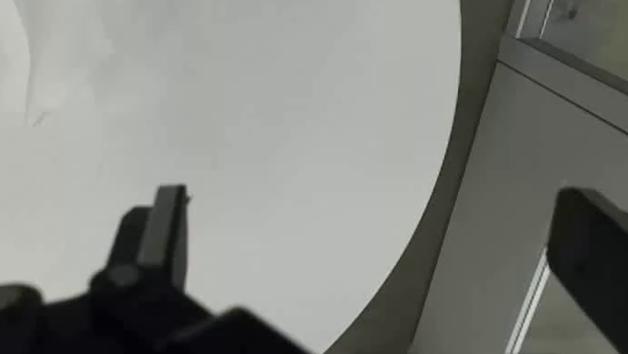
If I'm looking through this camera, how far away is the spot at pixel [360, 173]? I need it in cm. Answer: 72.5cm.
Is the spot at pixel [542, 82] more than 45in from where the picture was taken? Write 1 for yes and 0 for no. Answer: 1
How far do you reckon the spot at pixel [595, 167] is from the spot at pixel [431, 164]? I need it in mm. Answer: 807mm.
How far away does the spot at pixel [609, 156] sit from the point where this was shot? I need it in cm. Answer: 139.5cm.
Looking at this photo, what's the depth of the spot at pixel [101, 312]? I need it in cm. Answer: 10.9cm.
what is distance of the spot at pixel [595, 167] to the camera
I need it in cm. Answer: 143.0cm.
